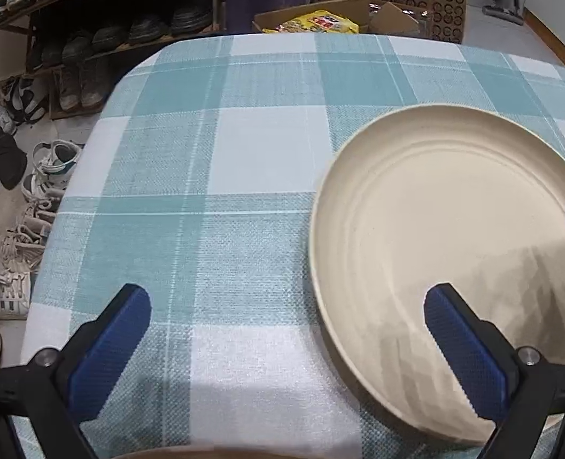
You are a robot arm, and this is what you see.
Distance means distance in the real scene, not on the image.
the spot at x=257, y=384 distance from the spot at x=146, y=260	3.5 in
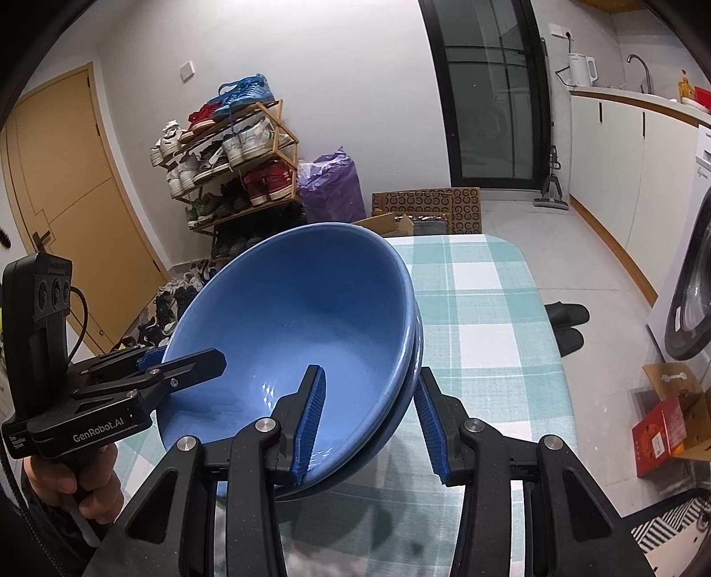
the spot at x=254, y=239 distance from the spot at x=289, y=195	12.9 in
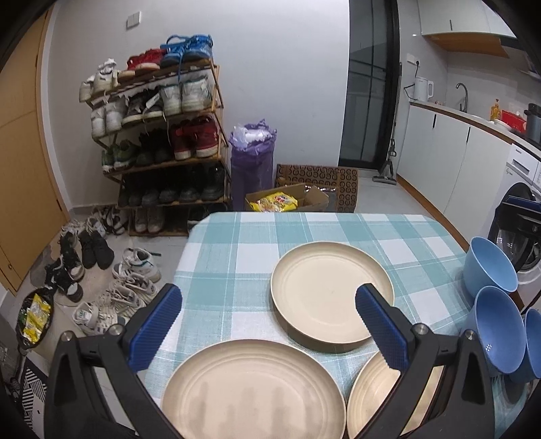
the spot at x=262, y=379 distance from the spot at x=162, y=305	7.4 in
